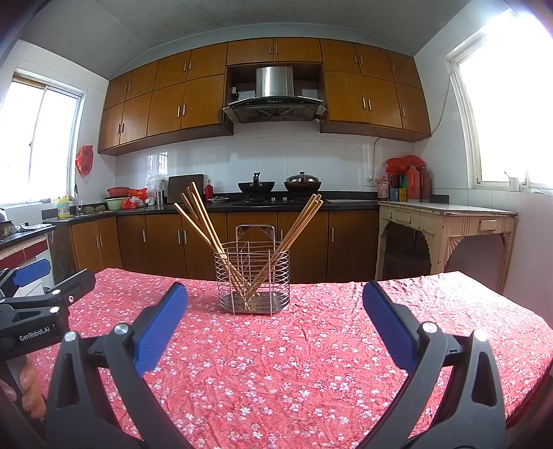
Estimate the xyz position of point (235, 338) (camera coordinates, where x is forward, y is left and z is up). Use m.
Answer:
(0.318, 0.068, -0.192)

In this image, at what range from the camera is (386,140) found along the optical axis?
1.95 metres

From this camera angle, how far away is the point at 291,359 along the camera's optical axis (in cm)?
26.9

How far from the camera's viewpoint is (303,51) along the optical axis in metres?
1.51

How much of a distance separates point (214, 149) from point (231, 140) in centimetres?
20.9

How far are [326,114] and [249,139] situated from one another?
0.81m

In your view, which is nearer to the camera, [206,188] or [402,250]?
[402,250]

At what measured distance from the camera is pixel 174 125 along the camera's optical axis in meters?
1.66

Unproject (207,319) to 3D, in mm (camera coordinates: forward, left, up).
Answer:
(372, 134, -185)

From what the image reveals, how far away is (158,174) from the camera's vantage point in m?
2.11

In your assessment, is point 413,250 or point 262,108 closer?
point 413,250

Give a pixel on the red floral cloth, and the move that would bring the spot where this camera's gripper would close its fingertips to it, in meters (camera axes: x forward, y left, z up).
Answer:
[293, 362], offset (0.132, -0.025, -0.163)

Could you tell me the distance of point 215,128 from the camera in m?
1.77

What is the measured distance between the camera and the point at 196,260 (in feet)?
5.31

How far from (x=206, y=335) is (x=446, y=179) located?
2137 millimetres

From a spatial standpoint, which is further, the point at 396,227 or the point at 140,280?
the point at 396,227

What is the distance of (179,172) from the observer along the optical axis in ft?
6.88

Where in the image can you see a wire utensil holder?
[253, 276]

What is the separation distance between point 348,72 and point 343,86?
191 mm

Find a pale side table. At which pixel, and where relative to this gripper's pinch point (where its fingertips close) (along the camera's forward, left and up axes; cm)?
(445, 221), offset (57.5, -73.5, 5.3)
